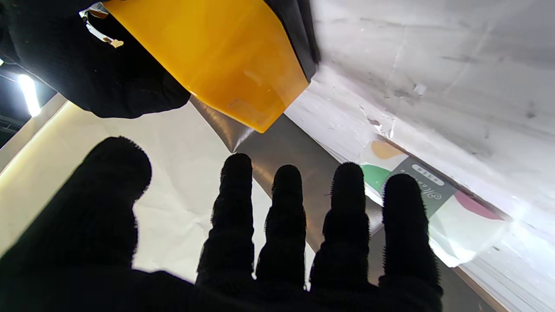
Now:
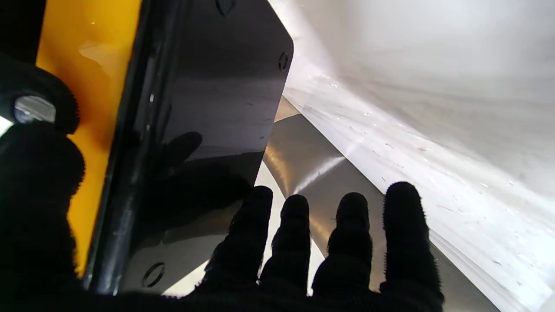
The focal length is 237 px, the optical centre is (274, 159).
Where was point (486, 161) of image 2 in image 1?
[321, 83]
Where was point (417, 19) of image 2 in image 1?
out of view
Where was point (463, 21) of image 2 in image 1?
out of view
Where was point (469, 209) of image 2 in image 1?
[336, 125]
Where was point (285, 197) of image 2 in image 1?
[229, 150]
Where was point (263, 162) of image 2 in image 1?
[206, 122]
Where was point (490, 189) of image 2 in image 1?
[332, 103]
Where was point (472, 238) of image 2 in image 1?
[349, 148]
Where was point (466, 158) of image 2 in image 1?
[315, 84]
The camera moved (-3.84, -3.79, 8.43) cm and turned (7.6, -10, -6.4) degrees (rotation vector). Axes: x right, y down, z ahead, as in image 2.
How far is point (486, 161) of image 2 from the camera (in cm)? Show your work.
In image 1: (321, 83)
Lens distortion: small
Corrected for the turn = (321, 83) rotated by (-7.6, 10, 6.4) degrees = (370, 121)
Disparity in x = 370 − 486 = -116 px
Pixels from centre = 370 − 274 = 96 px
Depth = (focal length × move right − pixels from centre × move ahead) ÷ disparity = (237 × (-3.84) − 96 × 8.43) ÷ (-116) = (-910.08 − 809.28) ÷ (-116) = -1719.36 ÷ (-116) = 14.8 cm
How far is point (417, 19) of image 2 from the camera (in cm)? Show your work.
In image 1: out of view, so can't triangulate
Estimated depth ≈ 11.4 cm
